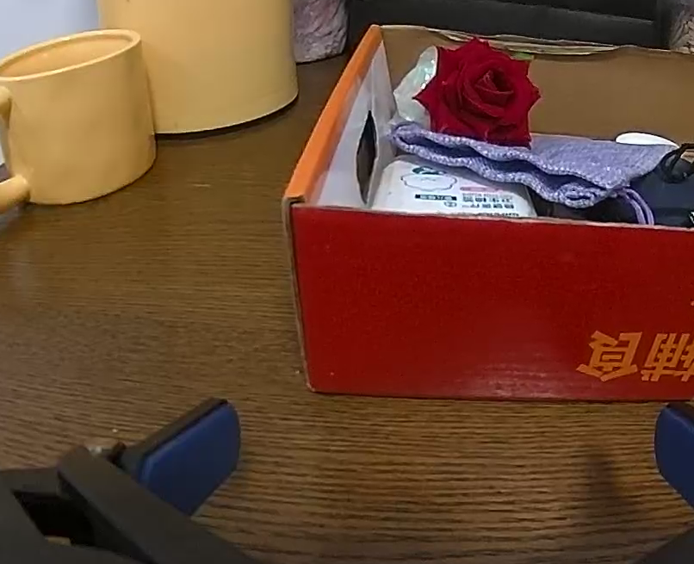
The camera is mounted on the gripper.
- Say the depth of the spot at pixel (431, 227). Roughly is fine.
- About 16cm.
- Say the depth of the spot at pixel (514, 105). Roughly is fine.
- About 29cm.
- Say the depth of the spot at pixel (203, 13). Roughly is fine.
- About 37cm.
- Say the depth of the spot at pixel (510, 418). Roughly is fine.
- About 20cm.
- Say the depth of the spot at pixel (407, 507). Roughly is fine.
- About 17cm.
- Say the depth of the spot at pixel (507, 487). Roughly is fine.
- About 18cm.
